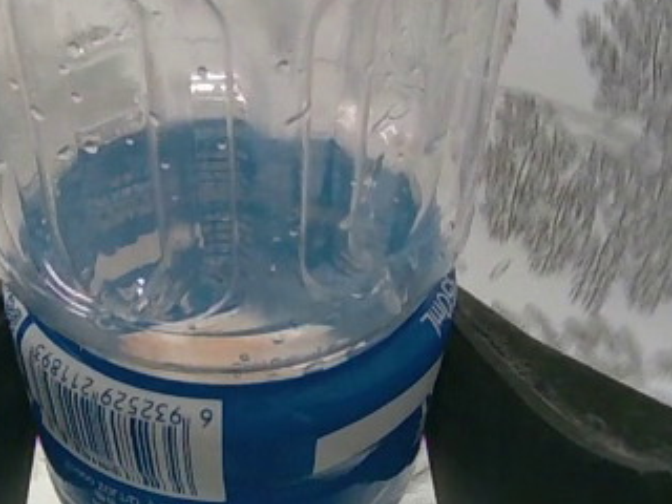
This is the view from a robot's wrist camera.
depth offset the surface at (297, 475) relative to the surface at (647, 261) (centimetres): -15.0
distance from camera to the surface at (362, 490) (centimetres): 11.9
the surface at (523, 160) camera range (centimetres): 26.3
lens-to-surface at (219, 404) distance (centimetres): 10.3
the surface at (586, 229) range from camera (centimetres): 26.2
